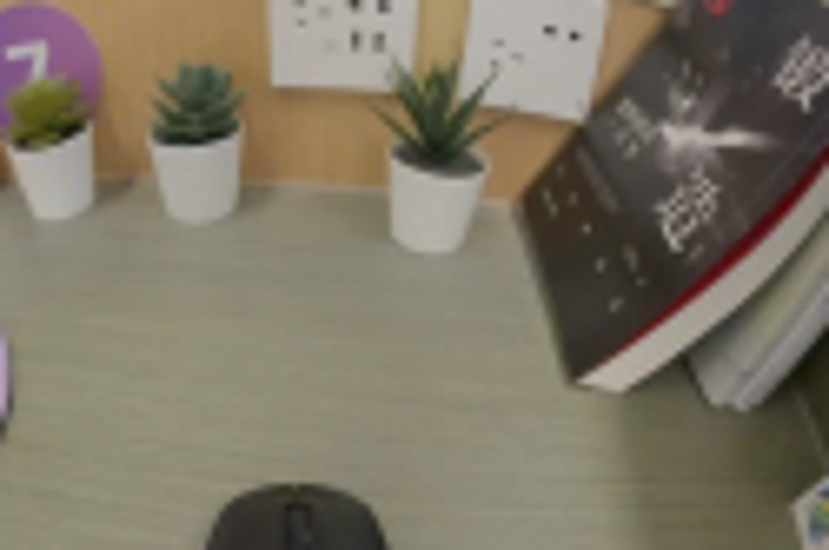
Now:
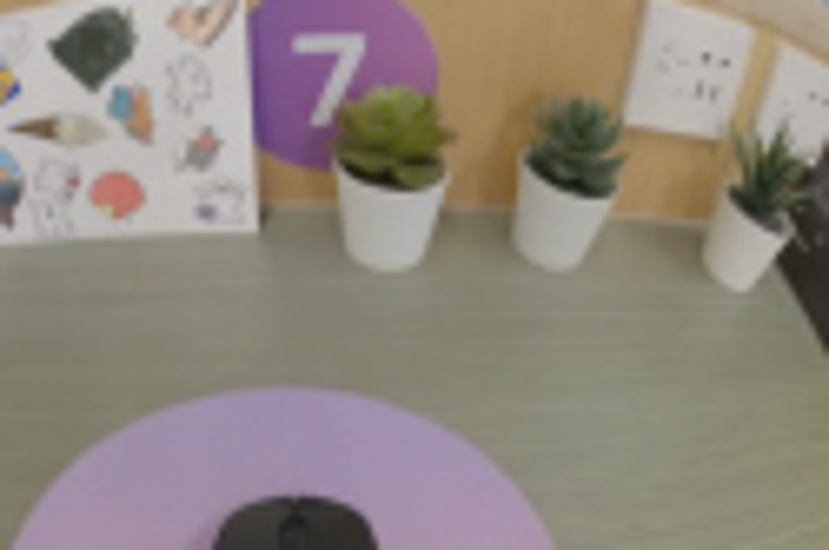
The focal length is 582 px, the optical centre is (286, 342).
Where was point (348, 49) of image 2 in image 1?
[38, 52]
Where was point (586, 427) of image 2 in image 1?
[109, 335]
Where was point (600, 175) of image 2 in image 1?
[205, 125]
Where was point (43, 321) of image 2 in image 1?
out of view
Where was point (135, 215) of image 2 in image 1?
out of view
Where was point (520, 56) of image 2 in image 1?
[162, 38]
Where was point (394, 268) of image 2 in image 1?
[54, 218]
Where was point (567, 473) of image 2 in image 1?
[63, 364]
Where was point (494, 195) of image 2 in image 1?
hidden
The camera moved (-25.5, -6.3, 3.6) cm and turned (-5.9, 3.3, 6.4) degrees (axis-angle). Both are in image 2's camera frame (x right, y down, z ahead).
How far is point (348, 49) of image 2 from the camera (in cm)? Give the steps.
Same point in image 1: (38, 52)
Lens distortion: too large to triangulate
Depth ≈ 28.2 cm
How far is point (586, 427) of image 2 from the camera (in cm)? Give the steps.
Same point in image 1: (109, 335)
Lens distortion: too large to triangulate
Depth ≈ 25.1 cm
